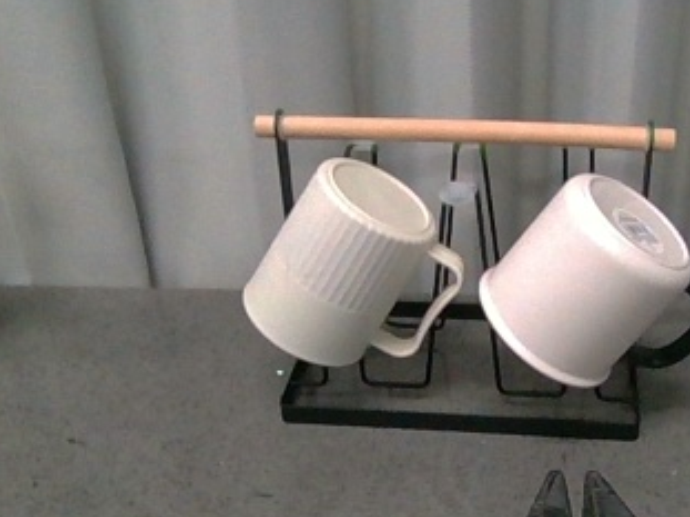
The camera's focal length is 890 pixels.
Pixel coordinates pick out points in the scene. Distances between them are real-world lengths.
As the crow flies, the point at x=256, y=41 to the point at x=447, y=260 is 22.0 cm.
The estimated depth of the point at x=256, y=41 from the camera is 61.9 cm.
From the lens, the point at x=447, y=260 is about 50.5 cm away.
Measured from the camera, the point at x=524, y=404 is 55.5 cm away.
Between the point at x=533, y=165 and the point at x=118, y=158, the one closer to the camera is the point at x=533, y=165.
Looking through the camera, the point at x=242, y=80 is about 63.4 cm away.
